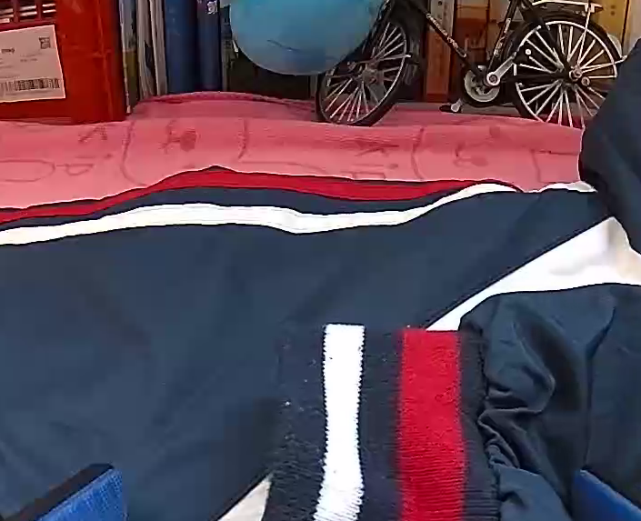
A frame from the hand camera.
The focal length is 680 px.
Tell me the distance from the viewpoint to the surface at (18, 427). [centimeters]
It's about 16.1 centimeters away.
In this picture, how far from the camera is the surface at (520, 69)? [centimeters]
I'd say 31.7 centimeters.
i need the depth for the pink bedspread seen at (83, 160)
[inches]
The camera is 11.3 inches from the pink bedspread seen at (83, 160).
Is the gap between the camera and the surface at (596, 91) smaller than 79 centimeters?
yes
